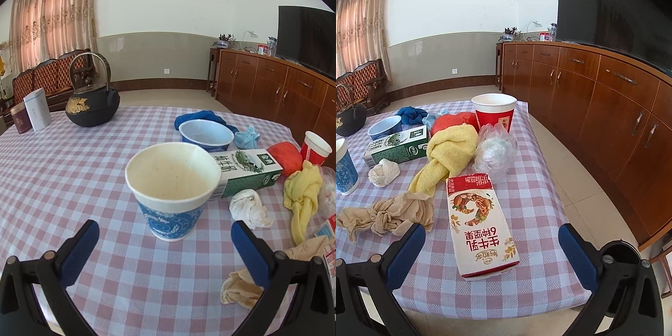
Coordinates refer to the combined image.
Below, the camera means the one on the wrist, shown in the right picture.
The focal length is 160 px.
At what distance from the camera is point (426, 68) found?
190.3 centimetres

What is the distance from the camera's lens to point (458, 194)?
0.157 m

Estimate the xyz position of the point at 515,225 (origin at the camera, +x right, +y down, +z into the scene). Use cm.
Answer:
(1.4, 6.4, 17.1)

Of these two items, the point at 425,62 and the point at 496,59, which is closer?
the point at 425,62

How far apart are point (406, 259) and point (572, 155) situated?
3.773 feet

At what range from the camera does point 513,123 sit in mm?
356

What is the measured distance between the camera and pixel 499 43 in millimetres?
1806

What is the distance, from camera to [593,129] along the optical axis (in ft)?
2.736

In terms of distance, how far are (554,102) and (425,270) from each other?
1.270 m

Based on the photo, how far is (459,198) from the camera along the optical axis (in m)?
0.154

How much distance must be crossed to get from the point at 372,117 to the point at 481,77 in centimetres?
229.8

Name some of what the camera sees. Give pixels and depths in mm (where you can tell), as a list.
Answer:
- clear plastic bag (497,151)
- red paper cup (494,113): 240 mm
- dark bin (617,254)

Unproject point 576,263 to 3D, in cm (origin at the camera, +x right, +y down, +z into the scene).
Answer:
(4.4, 5.5, 7.4)

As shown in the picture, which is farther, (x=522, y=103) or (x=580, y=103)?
(x=580, y=103)

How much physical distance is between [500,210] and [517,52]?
183.2cm

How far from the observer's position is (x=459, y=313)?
0.097 m

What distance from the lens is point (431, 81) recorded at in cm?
207.7

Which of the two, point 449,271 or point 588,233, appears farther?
point 588,233
